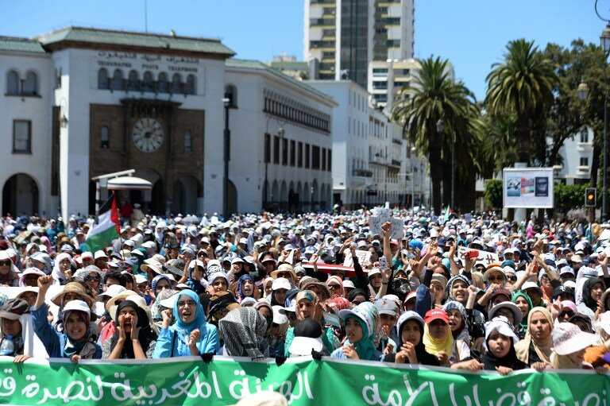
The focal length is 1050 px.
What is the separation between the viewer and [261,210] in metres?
72.6

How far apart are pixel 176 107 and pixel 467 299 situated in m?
57.9

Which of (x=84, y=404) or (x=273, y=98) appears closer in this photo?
(x=84, y=404)

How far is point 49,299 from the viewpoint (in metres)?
11.4

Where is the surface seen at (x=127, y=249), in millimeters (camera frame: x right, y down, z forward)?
(-3541, 919, 20906)

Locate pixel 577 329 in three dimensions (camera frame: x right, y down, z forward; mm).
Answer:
(2038, 943, 7828)

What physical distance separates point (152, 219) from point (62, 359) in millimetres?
30988

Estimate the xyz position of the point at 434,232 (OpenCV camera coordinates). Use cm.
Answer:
(335, 76, 2720)

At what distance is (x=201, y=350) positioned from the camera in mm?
7996

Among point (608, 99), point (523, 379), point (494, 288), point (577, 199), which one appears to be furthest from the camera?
point (577, 199)

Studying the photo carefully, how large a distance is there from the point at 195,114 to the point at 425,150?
15984mm

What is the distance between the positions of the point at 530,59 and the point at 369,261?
40.0 m

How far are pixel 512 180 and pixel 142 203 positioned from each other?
32.7 m

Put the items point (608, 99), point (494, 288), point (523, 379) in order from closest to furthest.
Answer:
1. point (523, 379)
2. point (494, 288)
3. point (608, 99)

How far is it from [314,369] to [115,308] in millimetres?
2555

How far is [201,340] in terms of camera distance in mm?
8102

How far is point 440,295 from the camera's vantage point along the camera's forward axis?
11.0 m

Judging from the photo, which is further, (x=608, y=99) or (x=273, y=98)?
(x=273, y=98)

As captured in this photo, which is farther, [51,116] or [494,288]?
[51,116]

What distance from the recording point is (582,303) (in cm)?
1219

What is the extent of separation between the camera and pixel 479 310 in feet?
35.3

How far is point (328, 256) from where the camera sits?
1983 centimetres

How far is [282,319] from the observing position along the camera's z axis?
30.1 feet
